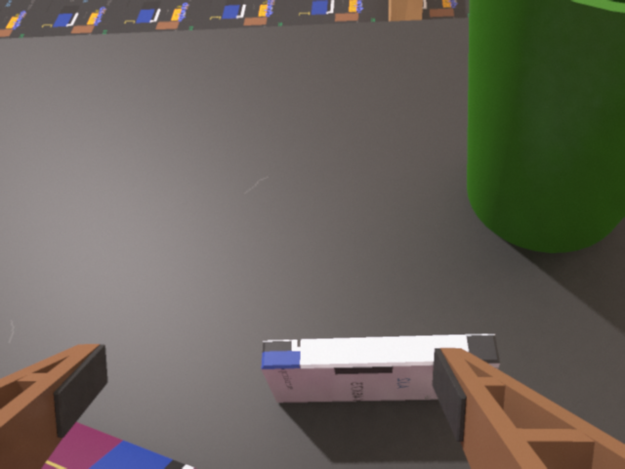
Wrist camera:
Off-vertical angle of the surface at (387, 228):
90°
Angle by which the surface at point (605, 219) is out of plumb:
7°
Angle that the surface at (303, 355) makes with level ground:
0°
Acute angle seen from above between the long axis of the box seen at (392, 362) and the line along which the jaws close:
0°
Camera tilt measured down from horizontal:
55°
